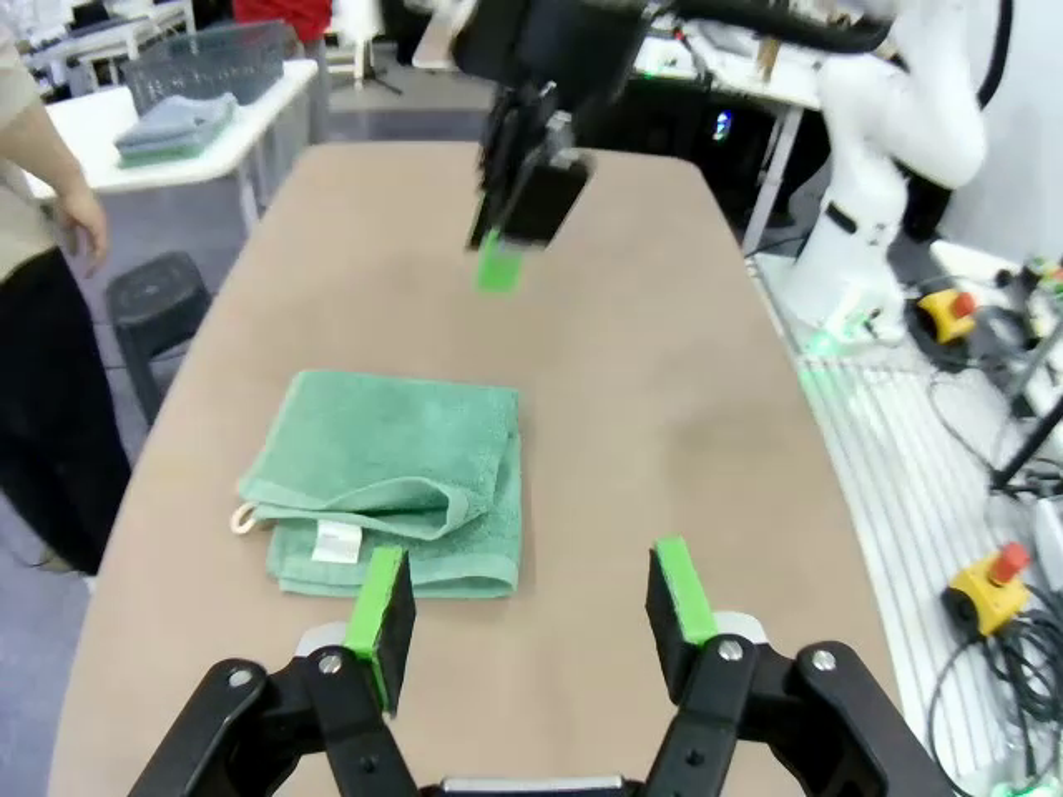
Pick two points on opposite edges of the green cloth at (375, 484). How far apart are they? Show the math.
Actual span: about 20.8 cm
Edge pixels: (241, 482), (519, 487)
Span in the image = sqrt((519 - 241)^2 + (487 - 482)^2) = 278 px
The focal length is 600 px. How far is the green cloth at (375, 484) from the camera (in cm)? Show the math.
Depth = focal length * actual span / span in the image = 600 * 20.8 / 278 = 44.9 cm
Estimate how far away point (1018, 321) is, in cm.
81.9
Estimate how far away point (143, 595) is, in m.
0.360
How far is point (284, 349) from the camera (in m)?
0.533
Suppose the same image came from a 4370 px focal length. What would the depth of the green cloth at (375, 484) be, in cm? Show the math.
Depth = focal length * actual span / span in the image = 4370 * 20.8 / 278 = 327.0 cm
